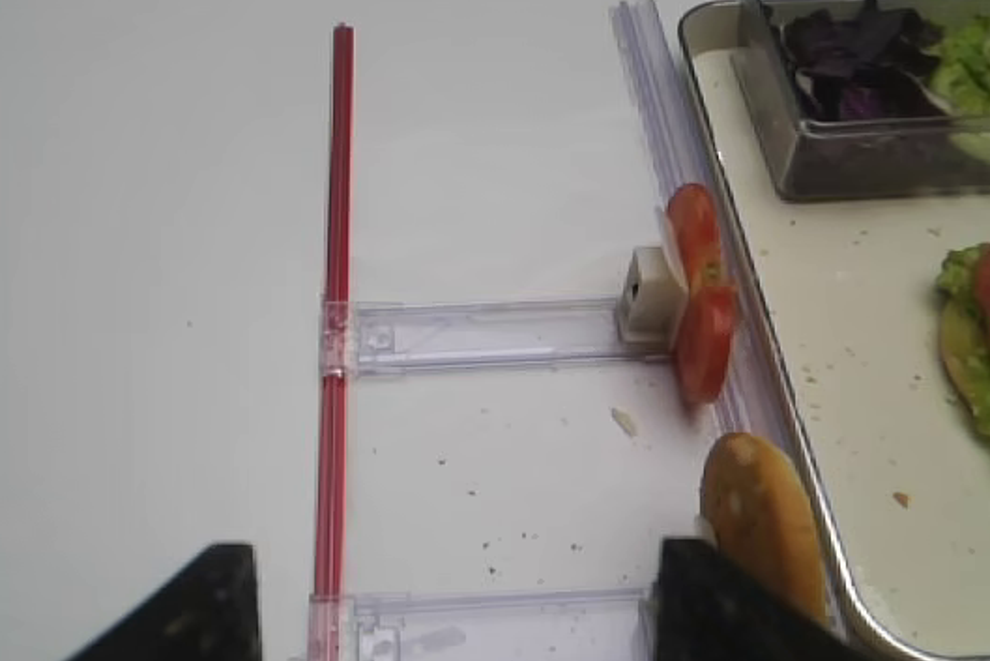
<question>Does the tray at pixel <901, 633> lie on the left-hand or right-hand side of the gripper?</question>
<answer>right</answer>
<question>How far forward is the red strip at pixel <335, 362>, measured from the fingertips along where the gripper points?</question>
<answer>about 27.7 centimetres</answer>
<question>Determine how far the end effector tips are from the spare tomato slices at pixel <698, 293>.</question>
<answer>about 26.1 centimetres</answer>
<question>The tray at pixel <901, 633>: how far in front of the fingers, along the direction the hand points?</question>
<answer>about 17.3 centimetres</answer>
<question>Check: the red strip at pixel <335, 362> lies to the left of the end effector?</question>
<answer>yep</answer>
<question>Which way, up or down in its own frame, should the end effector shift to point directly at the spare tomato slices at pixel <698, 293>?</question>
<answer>down</answer>
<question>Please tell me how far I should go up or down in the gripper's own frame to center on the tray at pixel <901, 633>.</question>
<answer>down 13.2 centimetres</answer>
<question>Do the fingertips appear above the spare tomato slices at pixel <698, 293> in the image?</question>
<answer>nope</answer>
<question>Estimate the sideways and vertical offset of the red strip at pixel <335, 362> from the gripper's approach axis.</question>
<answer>left 5.0 centimetres, down 6.4 centimetres</answer>
